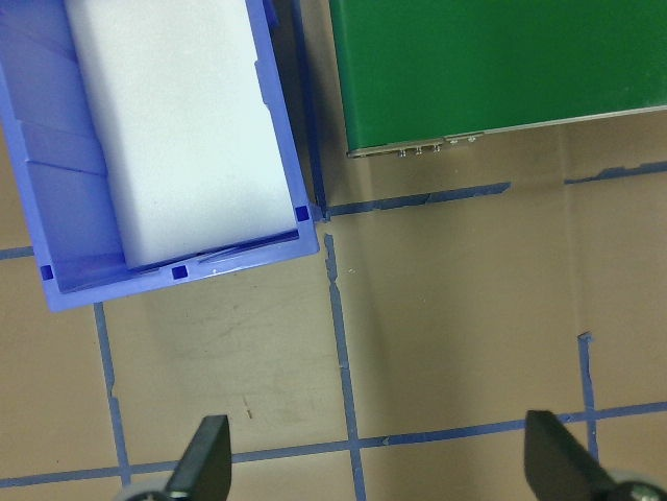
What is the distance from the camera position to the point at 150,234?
0.463m

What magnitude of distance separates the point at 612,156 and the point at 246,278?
38.1 cm

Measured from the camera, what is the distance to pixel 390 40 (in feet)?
1.306

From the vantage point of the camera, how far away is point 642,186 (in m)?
0.471

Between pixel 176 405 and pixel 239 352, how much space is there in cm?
8.9

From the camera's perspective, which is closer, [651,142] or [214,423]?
[214,423]

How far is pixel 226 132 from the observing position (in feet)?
1.478

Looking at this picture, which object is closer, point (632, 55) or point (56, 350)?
point (632, 55)

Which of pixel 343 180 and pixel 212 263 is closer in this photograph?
pixel 212 263

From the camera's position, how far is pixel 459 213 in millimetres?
480

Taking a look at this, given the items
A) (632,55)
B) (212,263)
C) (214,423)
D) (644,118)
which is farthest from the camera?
(644,118)

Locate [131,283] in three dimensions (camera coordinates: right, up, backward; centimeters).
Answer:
(-15.5, -2.4, -36.4)

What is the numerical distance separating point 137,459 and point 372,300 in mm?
305

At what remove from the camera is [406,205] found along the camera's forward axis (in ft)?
1.577

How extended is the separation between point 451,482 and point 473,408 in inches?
3.25

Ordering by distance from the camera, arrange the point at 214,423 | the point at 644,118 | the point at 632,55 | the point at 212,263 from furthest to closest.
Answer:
the point at 644,118 → the point at 632,55 → the point at 212,263 → the point at 214,423

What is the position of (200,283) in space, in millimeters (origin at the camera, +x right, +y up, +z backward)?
(-141, -33, -496)

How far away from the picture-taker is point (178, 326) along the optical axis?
500mm

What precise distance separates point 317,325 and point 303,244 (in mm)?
159

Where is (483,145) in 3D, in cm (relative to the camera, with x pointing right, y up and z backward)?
(14.3, 10.3, -47.3)

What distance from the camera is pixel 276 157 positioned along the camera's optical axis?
1.476 ft

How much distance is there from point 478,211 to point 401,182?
0.082m

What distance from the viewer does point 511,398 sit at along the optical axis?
0.493m
